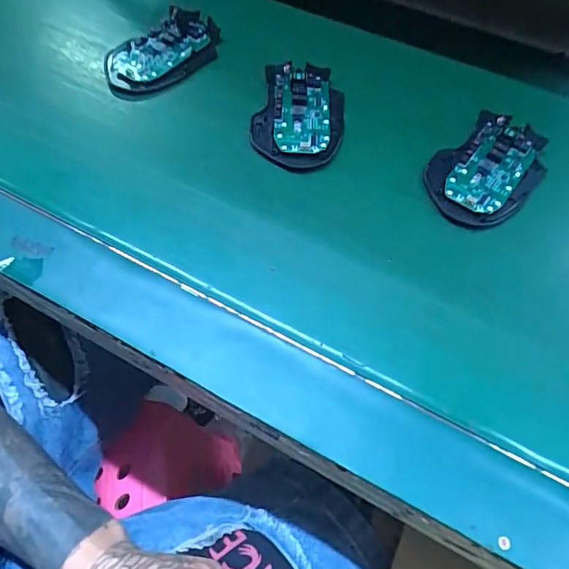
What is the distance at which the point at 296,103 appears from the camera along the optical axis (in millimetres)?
411

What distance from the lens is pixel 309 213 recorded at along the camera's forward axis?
0.387m

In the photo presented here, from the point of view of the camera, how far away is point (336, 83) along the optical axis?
446 mm

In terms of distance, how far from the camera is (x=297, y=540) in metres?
0.361

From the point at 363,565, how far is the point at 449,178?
0.300 m

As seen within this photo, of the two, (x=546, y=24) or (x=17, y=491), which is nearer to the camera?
(x=17, y=491)

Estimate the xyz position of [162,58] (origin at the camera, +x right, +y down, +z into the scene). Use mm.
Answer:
(-109, -202, 431)

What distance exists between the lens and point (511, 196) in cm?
36.5

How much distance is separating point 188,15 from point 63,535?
435 millimetres

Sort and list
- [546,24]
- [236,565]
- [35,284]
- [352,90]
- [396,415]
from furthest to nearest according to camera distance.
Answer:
[546,24]
[352,90]
[236,565]
[35,284]
[396,415]

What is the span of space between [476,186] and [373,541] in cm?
28.4

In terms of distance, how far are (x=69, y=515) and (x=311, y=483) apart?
18.1 cm

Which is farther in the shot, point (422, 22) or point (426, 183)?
point (422, 22)

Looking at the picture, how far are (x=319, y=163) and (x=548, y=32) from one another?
0.455 metres

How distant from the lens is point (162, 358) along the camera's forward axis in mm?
295

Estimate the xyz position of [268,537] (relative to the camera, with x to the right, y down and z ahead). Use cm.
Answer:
(-1.3, 19.4, 36.9)

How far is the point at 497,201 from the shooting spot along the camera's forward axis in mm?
358

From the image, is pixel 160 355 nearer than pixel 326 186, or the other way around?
pixel 160 355

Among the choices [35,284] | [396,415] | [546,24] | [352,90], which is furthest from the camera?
[546,24]

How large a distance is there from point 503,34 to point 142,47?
0.404 metres

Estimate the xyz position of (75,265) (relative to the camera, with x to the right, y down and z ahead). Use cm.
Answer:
(-14.3, -1.3, 33.0)

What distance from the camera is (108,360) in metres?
0.567

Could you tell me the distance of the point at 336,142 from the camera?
15.27 inches
